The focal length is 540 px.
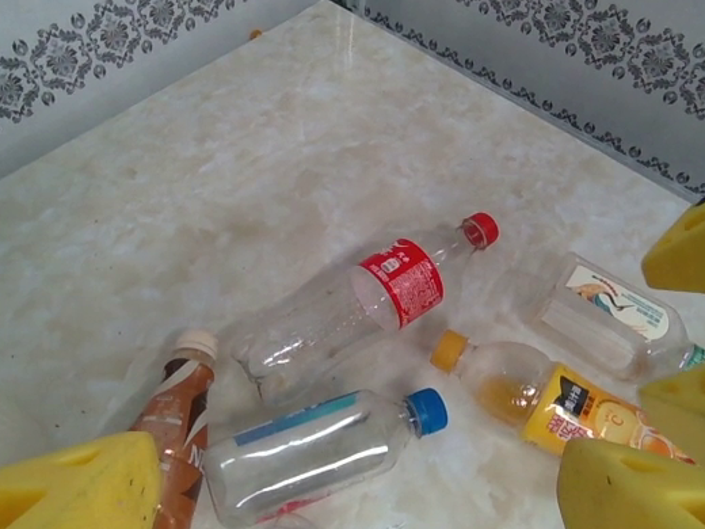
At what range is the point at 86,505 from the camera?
0.07m

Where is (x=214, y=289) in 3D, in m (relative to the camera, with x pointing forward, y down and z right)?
(0.462, 0.022, -0.119)

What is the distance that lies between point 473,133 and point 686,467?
540 mm

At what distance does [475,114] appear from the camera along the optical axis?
1.969ft

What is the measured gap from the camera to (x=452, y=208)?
1.716 ft

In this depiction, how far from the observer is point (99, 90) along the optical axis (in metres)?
0.57

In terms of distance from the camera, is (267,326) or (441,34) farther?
(441,34)

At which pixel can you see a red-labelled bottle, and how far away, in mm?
(378, 293), 397 mm

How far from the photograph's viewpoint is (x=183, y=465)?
1.092 feet

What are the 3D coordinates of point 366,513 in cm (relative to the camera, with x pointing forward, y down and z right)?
(36.6, 17.2, 1.0)

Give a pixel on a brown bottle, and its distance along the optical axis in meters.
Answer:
[175,426], 0.344 meters

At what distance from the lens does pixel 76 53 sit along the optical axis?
0.53 meters

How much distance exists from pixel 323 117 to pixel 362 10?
274mm

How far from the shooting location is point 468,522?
0.36m

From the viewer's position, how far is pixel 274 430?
350 millimetres

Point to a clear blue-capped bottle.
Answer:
(316, 452)

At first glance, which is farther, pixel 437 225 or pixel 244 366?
pixel 437 225

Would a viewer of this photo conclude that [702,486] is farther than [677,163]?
No

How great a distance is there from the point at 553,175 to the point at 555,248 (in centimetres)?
9.6

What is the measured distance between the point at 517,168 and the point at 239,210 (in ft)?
0.94

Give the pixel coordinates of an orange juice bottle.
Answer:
(548, 399)
